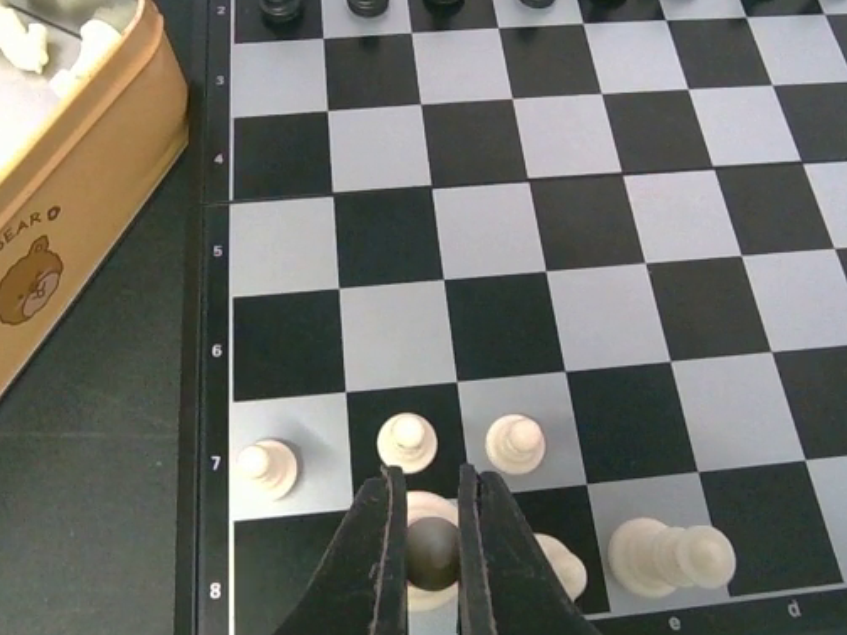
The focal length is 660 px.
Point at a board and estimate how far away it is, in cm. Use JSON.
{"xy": [650, 224], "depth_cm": 20.9}
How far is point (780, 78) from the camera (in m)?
0.234
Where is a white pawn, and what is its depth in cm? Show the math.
Pixel: (512, 442)
Edge pixels: (485, 444), (544, 444)
Size in the image = 544 - 485 = 59 px
Real size: about 1.6 cm
Distance from the camera = focal length * real size / size in the image = 660 * 1.6 / 59 = 17.9 cm
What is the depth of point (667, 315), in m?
0.197
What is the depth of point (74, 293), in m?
0.207
